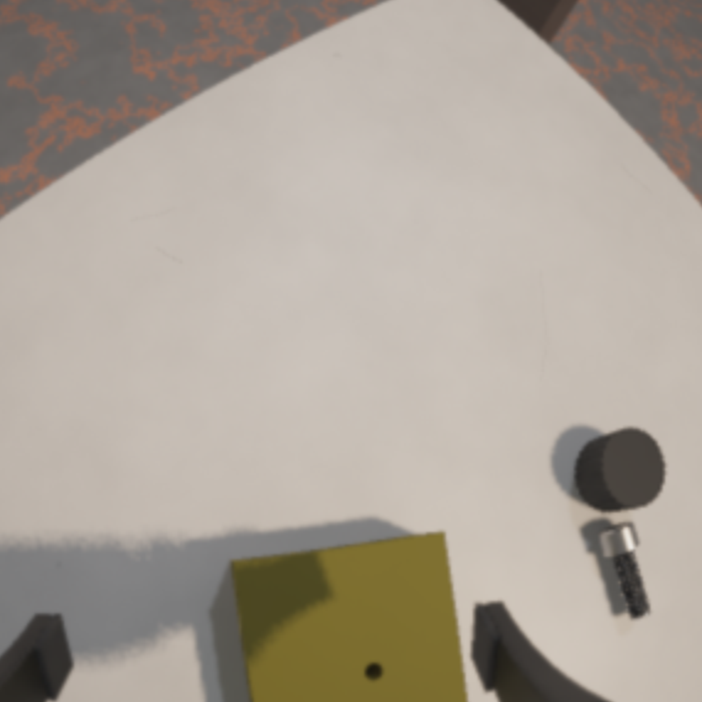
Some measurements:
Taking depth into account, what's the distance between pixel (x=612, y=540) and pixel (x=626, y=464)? 2.9 centimetres
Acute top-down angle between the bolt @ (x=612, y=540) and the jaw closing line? 75°
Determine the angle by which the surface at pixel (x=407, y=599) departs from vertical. 90°
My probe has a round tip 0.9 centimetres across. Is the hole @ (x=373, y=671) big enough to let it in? No
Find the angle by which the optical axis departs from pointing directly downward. 22°
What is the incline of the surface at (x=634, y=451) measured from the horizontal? 0°
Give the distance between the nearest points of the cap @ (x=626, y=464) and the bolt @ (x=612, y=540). 0.4 centimetres
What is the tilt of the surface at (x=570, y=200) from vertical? 90°
